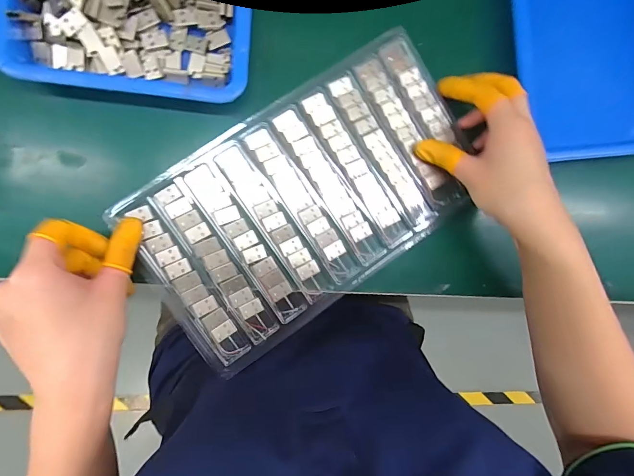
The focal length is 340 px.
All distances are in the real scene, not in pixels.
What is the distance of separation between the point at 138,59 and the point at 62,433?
26.2 cm

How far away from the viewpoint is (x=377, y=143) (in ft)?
0.977

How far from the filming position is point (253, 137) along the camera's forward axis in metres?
0.280

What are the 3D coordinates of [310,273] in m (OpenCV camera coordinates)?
(-0.006, 0.030, 0.290)

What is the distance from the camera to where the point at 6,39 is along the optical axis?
0.238m

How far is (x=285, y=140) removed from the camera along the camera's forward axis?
0.933 ft

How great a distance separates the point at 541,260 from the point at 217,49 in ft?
0.969

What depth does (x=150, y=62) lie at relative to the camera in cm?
26.2

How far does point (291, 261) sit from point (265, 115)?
12.3 cm

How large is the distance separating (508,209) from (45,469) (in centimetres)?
35.5

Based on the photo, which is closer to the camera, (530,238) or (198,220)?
(530,238)

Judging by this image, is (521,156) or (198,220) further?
(198,220)

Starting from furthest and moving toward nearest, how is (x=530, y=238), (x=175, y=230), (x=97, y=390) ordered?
(x=175, y=230) > (x=530, y=238) > (x=97, y=390)

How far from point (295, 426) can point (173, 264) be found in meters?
0.155

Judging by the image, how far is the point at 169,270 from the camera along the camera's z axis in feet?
0.892

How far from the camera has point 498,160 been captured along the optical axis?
25.6 centimetres

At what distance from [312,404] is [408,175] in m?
0.200

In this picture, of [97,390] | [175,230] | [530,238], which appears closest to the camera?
[97,390]

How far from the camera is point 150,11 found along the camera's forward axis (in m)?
0.262

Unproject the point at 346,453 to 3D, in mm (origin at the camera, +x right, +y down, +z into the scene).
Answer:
(15, 111, 176)

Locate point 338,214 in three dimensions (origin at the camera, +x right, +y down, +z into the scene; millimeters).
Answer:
(18, -20, 293)

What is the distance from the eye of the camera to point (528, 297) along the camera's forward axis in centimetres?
28.2
